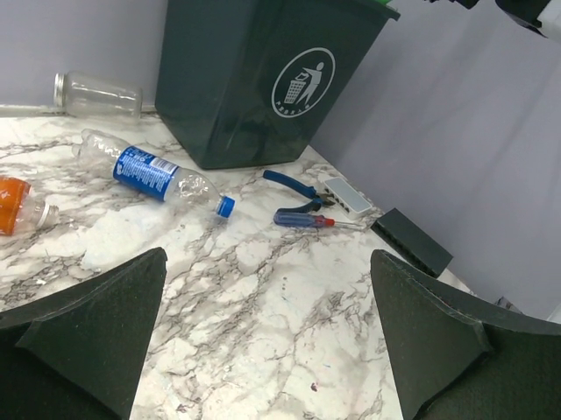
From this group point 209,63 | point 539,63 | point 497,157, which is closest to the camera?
point 209,63

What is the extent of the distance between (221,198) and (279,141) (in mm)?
210

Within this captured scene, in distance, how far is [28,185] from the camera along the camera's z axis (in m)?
0.390

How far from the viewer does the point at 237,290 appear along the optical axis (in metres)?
0.454

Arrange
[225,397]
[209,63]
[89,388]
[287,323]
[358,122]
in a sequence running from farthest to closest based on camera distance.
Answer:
[358,122], [209,63], [287,323], [225,397], [89,388]

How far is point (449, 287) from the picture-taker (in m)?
0.099

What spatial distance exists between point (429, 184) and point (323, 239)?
29.2 cm

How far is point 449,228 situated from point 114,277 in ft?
2.431

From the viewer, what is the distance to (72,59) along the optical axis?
0.549m

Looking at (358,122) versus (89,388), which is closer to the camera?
(89,388)

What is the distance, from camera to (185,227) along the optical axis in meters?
0.497

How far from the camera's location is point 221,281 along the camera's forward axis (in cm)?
45.4

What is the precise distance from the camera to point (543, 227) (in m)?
0.619

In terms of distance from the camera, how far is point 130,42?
59.0 cm

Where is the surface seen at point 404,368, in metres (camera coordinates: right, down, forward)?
(0.038, 0.049, 0.108)

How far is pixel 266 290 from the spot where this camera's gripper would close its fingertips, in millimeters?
337

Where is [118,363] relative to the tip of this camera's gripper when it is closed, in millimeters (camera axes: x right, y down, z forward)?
(-45, 28, -43)

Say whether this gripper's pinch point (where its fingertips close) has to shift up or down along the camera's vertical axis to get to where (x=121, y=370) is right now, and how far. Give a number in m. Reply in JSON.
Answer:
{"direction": "down", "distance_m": 0.031}

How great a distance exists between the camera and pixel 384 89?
0.753 metres

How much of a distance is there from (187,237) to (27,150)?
0.255 meters

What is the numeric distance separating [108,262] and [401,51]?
0.677 meters

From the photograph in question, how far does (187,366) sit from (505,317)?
13.61 inches

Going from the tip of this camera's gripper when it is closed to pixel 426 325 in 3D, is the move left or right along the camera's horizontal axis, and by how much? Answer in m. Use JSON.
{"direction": "right", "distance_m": 0.045}

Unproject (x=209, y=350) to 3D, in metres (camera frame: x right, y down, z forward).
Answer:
(-0.082, 0.151, 0.379)

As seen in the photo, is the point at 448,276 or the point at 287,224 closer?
the point at 287,224

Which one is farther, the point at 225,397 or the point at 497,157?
the point at 497,157

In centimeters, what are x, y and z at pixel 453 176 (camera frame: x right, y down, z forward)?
(34.7, -7.8, 69.7)
